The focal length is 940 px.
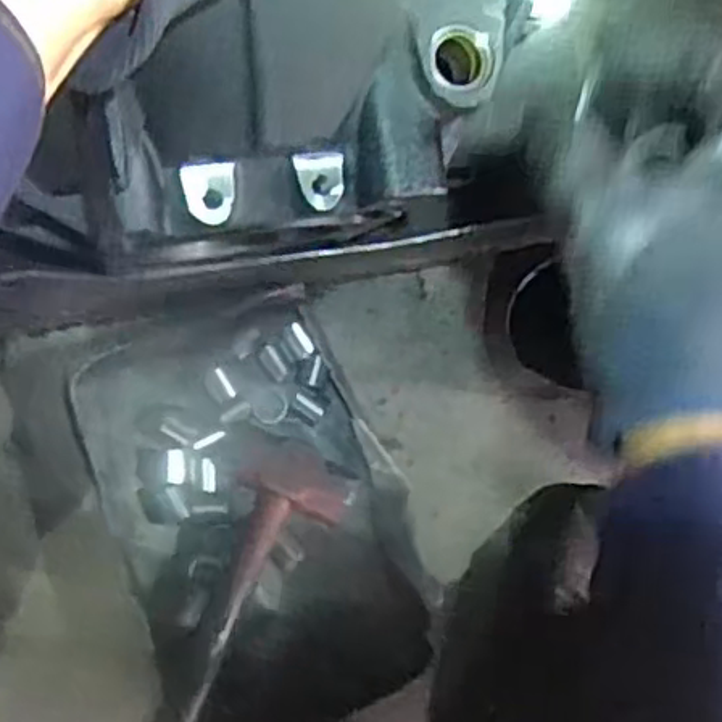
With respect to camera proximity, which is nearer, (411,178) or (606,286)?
(606,286)

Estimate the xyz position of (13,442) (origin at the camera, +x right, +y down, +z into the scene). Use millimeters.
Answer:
(-259, 61, 699)

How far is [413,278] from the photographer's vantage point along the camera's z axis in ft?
2.471

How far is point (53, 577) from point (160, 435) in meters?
0.134

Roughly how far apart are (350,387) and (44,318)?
24.1 cm

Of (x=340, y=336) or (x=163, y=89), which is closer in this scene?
(x=163, y=89)

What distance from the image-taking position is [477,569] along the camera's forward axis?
744mm

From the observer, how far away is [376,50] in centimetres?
40.7

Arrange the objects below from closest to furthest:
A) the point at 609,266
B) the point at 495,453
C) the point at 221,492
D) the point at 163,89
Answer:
the point at 609,266, the point at 163,89, the point at 221,492, the point at 495,453

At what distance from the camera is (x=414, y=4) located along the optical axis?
15.88 inches

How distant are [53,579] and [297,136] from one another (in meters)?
0.442

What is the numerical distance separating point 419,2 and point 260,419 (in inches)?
14.71

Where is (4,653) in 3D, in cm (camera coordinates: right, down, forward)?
(-26.4, 21.6, 69.2)

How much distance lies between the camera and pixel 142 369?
71.2 centimetres

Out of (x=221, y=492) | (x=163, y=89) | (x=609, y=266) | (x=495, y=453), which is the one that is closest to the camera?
(x=609, y=266)

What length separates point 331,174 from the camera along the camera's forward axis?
0.429 m

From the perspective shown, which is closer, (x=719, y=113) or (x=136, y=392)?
(x=719, y=113)

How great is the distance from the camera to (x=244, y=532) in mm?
693

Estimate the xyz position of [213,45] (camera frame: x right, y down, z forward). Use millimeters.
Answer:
(-60, -129, 385)

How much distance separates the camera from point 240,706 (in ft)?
2.167

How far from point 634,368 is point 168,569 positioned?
47.1 centimetres

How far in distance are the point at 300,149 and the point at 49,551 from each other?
1.401ft

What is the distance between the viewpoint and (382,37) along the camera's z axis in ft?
1.333
